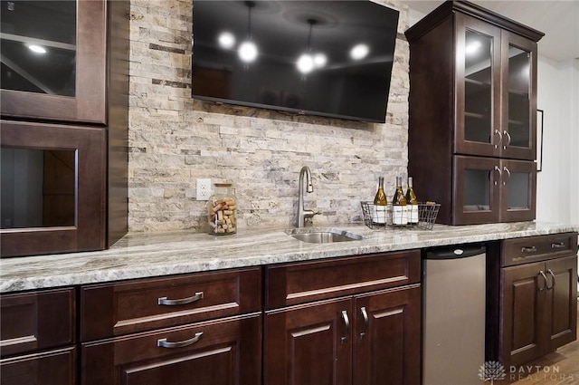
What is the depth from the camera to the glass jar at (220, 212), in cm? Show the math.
Edge pixels: (222, 182), (222, 235)
Actual size parallel to the image plane ≈ 27.4 cm
Apparent size = 235 − 182 = 53 px
Focal length ≈ 280 px
Distance from the camera = focal length × actual size / apparent size = 280 × 27.4 / 53 = 144.8 cm
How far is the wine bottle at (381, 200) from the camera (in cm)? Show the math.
Edge pixels: (381, 176), (379, 224)
Actual size parallel to the image plane ≈ 31.8 cm
Apparent size = √((381 − 379)² + (224 − 176)²) = 48 px
Distance from the camera = focal length × actual size / apparent size = 280 × 31.8 / 48 = 185.5 cm
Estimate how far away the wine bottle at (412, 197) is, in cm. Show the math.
Edge pixels: (411, 176), (413, 225)
Actual size parallel to the image plane ≈ 31.6 cm
Apparent size = √((413 − 411)² + (225 − 176)²) = 49 px
Distance from the camera = focal length × actual size / apparent size = 280 × 31.6 / 49 = 180.6 cm
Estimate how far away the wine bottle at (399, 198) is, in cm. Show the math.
Edge pixels: (400, 176), (399, 226)
Actual size parallel to the image plane ≈ 32.0 cm
Apparent size = √((400 − 399)² + (226 − 176)²) = 50 px
Distance from the camera = focal length × actual size / apparent size = 280 × 32.0 / 50 = 179.2 cm
